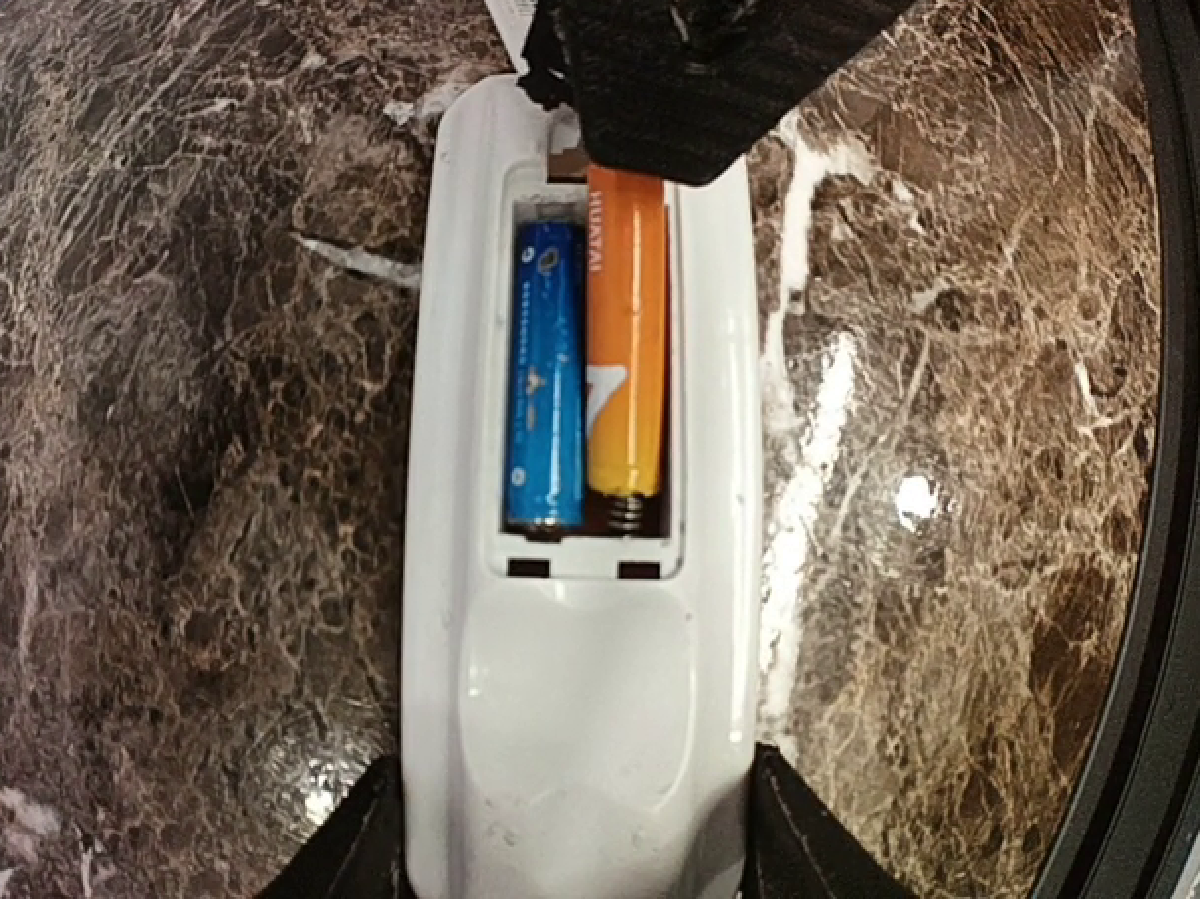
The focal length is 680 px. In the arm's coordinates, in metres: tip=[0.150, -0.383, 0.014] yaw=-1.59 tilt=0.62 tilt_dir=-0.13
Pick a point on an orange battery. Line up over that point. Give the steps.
Orange battery: at (627, 245)
Going straight down, the gripper lands at: (576, 786)
Error right in the image: about 0.006 m
Error up in the image: about 0.073 m
Image right, in the arm's axes = (cos(yaw), sin(yaw)) = (cos(-1.59), sin(-1.59)) = (-0.019, -1.000)
Image up, in the arm's axes = (-sin(yaw), cos(yaw)) = (1.000, -0.019)
Move = error right * image right + error up * image up = 0.006 * (-0.019, -1.000) + 0.073 * (1.000, -0.019) = (0.073, -0.007) m
Target = tip + move = (0.150, -0.383) + (0.073, -0.007) = (0.223, -0.390) m
Length of the move = sqrt(0.073^2 + (-0.007)^2) = 0.073 m
Lined up already (within 0.02 m)? 0.073 >= 0.02, so no
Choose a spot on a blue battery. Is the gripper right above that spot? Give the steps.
Blue battery: at (548, 314)
Going straight down, the gripper lands at: (576, 786)
Error right in the image: about -0.004 m
Error up in the image: about 0.066 m
Image right, in the arm's axes = (cos(yaw), sin(yaw)) = (cos(-1.59), sin(-1.59)) = (-0.019, -1.000)
Image up, in the arm's axes = (-sin(yaw), cos(yaw)) = (1.000, -0.019)
Move = error right * image right + error up * image up = -0.004 * (-0.019, -1.000) + 0.066 * (1.000, -0.019) = (0.066, 0.003) m
Target = tip + move = (0.150, -0.383) + (0.066, 0.003) = (0.216, -0.380) m
Length of the move = sqrt(0.066^2 + 0.003^2) = 0.066 m
Lined up (within 0.02 m)? 0.066 >= 0.02, so no
